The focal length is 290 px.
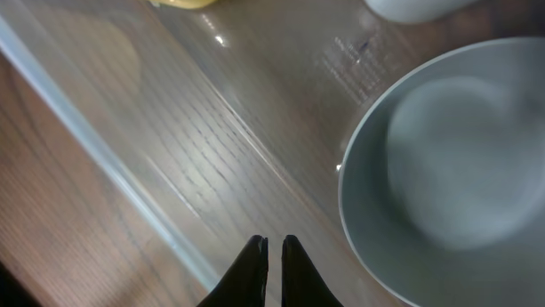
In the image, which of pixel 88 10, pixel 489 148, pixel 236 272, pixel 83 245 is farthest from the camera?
pixel 83 245

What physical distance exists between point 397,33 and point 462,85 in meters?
0.044

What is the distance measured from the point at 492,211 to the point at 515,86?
6.9 cm

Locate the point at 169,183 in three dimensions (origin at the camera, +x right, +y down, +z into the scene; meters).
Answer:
(-0.072, 0.021, 0.201)

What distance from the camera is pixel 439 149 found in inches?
6.30

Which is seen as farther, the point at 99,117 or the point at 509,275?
the point at 99,117

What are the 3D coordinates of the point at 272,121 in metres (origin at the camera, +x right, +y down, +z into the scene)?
(0.000, -0.020, 0.176)

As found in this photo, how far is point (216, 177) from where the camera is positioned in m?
0.192

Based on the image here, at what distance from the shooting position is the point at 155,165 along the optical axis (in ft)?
0.657

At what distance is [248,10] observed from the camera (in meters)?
0.165

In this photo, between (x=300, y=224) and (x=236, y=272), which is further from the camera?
(x=300, y=224)

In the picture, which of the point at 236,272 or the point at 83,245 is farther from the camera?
the point at 83,245

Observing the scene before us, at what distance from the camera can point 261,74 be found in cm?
17.2

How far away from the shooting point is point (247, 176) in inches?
7.39

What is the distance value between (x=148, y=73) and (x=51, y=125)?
9.2 centimetres

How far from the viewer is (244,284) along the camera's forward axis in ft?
0.222

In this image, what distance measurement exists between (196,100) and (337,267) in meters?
0.141

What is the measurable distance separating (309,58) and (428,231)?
124mm

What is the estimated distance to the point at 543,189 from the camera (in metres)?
0.155

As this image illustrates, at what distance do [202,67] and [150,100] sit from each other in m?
0.043

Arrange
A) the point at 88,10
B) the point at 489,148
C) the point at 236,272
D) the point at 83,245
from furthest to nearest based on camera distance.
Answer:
the point at 83,245, the point at 88,10, the point at 489,148, the point at 236,272

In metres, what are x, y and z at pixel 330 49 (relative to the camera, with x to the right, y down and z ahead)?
(0.032, -0.058, 0.161)

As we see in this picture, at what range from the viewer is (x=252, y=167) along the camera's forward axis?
0.186 metres
